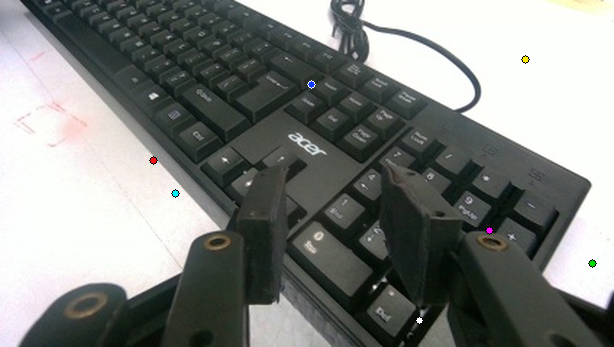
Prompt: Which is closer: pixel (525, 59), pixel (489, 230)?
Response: pixel (489, 230)

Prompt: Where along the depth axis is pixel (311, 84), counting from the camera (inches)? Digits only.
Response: 7.5

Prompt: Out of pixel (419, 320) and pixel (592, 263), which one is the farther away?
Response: pixel (592, 263)

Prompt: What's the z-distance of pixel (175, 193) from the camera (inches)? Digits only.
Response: 6.5

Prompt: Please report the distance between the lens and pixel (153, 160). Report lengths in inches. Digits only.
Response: 7.1

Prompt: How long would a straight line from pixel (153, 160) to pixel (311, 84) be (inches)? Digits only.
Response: 4.0

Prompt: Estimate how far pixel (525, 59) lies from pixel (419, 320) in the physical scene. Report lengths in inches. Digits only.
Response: 9.3

